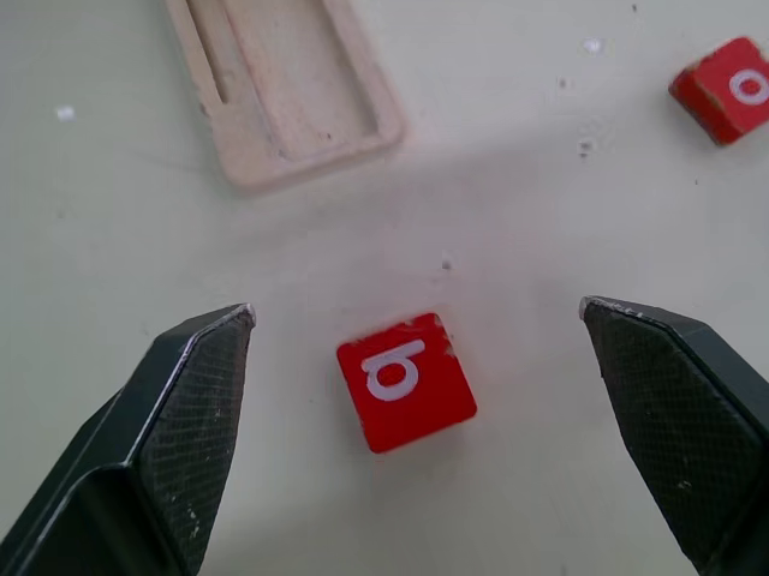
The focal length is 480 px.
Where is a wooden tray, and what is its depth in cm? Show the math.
Location: (297, 102)
Edges: (200, 100), (367, 43)
Size in the image = √((367 - 200)² + (100 - 43)²) = 176 px
True size ≈ 5.9 cm
Depth = focal length × true size / size in the image = 480 × 5.9 / 176 = 16.1 cm
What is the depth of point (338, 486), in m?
0.12
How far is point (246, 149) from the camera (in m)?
0.15
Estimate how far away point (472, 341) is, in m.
0.13
